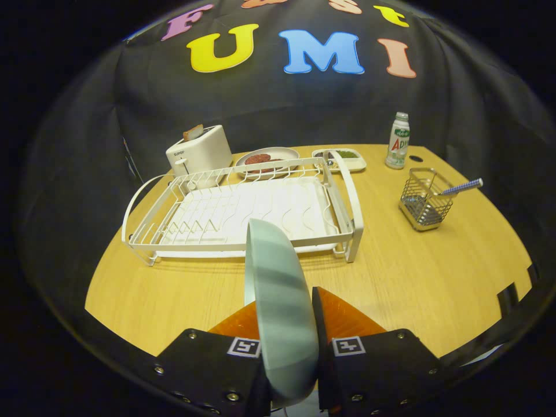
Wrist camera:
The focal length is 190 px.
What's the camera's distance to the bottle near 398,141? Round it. Estimated at 0.41 metres.
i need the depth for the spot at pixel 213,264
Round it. 0.29 metres or so.
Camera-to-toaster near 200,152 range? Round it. The toaster near 200,152 sits about 0.44 metres away.
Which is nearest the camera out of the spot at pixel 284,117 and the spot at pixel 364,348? Pretty sure it's the spot at pixel 364,348.
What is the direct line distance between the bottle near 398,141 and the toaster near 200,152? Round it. Just about 0.52 metres.
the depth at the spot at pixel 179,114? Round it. Around 0.65 metres.
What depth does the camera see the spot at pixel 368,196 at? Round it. 0.39 metres from the camera.
